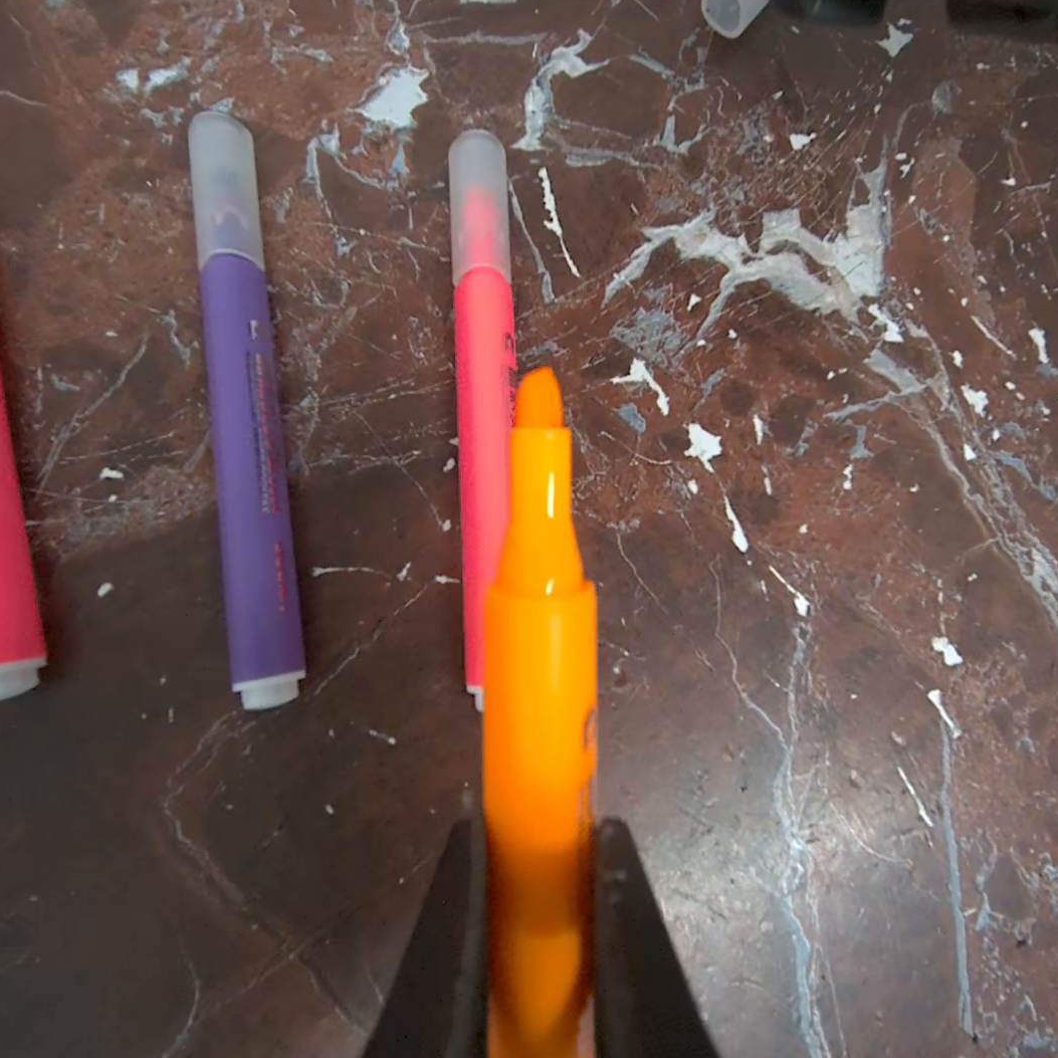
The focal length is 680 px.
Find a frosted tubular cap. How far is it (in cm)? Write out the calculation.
Location: (216, 138)
Endpoints: (219, 112), (230, 253)
Apparent span = sqrt((230 - 219)^2 + (253 - 112)^2) = 141 px
True span ≈ 3.6 cm
Distance from the camera = focal length * true span / apparent span = 680 * 3.6 / 141 = 17.4 cm
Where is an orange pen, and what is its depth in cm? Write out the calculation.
Location: (538, 723)
Endpoints: (483, 724), (594, 724)
Apparent span = 594 - 483 = 111 px
True span ≈ 1.2 cm
Distance from the camera = focal length * true span / apparent span = 680 * 1.2 / 111 = 7.4 cm
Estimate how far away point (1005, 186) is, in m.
0.208
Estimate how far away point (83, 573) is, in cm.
15.9
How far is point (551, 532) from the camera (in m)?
0.076
